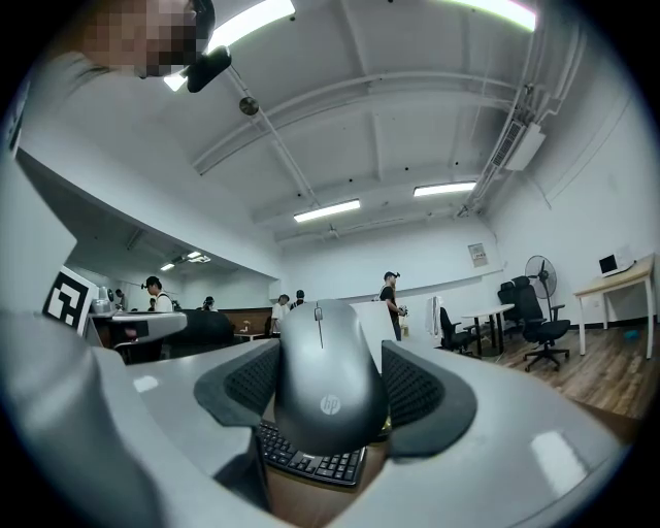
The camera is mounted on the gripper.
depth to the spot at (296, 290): 4.3 metres
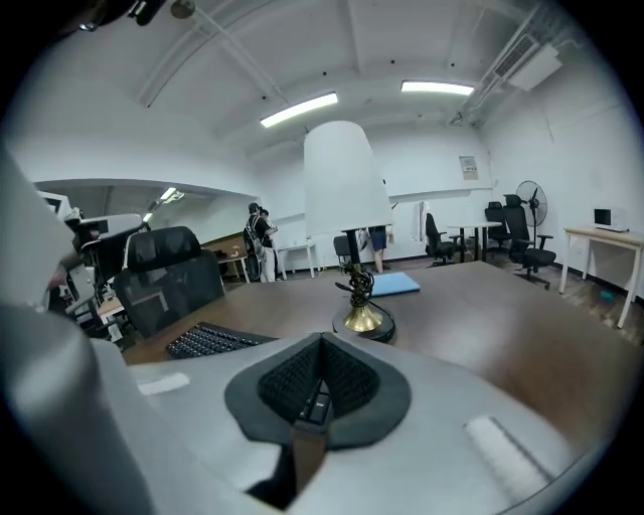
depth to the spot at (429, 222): 2.0 metres
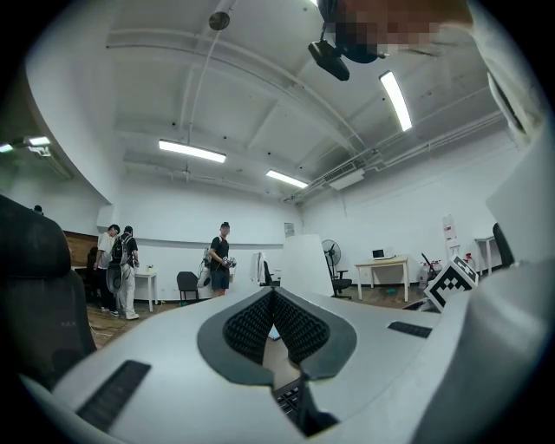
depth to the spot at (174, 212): 2.9 metres
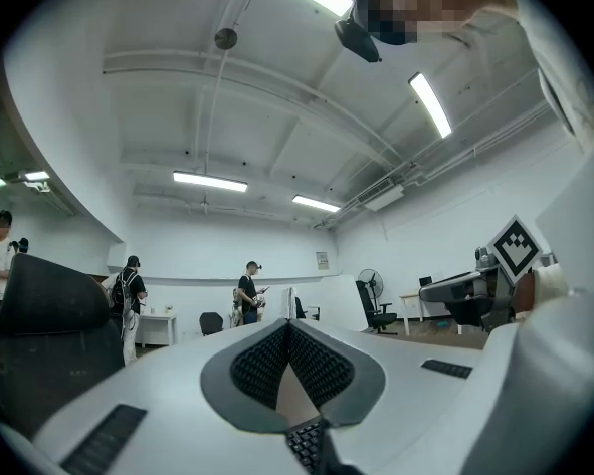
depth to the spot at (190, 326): 2.6 metres
